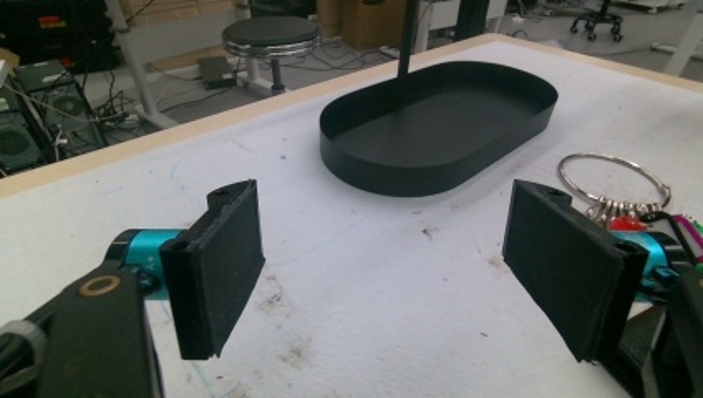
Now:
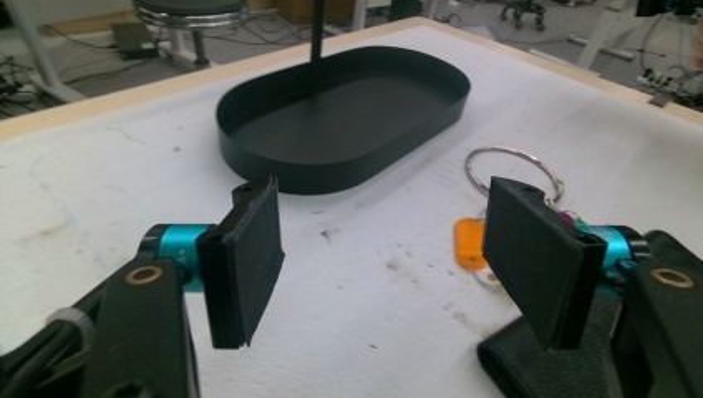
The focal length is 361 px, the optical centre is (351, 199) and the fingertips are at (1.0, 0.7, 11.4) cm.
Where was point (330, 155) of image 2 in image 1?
[422, 161]
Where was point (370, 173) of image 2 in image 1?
[463, 177]
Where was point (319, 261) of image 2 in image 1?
[423, 256]
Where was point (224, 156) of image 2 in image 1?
[326, 163]
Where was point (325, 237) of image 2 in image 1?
[427, 235]
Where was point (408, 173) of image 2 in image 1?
[500, 178]
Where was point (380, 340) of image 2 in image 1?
[490, 329]
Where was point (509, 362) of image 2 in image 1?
[633, 356]
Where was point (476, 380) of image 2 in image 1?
[595, 374]
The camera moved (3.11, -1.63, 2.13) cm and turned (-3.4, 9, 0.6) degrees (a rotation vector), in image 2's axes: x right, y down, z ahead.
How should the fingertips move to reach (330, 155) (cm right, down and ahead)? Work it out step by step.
In image 1: (422, 161)
Lens distortion: small
Without the rotation = (422, 161) rotated by (3.4, -9, -0.6) degrees = (364, 140)
Parallax in x = 364 − 330 = 34 px
Pixels from centre = 364 − 351 = 13 px
Depth = (focal length × move right − pixels from centre × move ahead) / parallax = (361 × 3.11 − 13 × 2.13) / 34 = (1122.71 − 27.69) / 34 = 1095.02 / 34 = 32.2 cm
Right of the camera = (x − centre x) × depth / focal length = (330 − 351) × 32.2 / 361 = -1.9 cm
Down from the camera = (y − centre y) × depth / focal length = (155 − 199) × 32.2 / 361 = -3.9 cm
Offset = (right, down, depth) − fingertips = (-1.9, -3.9, 32.2) − (1.0, 0.7, 11.4) = (-2.9, -4.6, 20.8) cm
Would the fingertips close on that exact spot? no
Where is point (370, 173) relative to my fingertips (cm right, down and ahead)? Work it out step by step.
In image 1: (463, 177)
Lens distortion: small
Without the rotation = (463, 177) rotated by (3.4, -9, -0.6) degrees = (403, 156)
Parallax in x = 403 − 370 = 33 px
Pixels from centre = 403 − 351 = 52 px
Depth = (focal length × move right − pixels from centre × move ahead) / parallax = (361 × 3.11 − 52 × 2.13) / 33 = (1122.71 − 110.76) / 33 = 1011.95 / 33 = 30.7 cm
Right of the camera = (x − centre x) × depth / focal length = (370 − 351) × 30.7 / 361 = 1.6 cm
Down from the camera = (y − centre y) × depth / focal length = (173 − 199) × 30.7 / 361 = -2.2 cm
Offset = (right, down, depth) − fingertips = (1.6, -2.2, 30.7) − (1.0, 0.7, 11.4) = (0.6, -2.9, 19.3) cm
Would the fingertips close on that exact spot? no
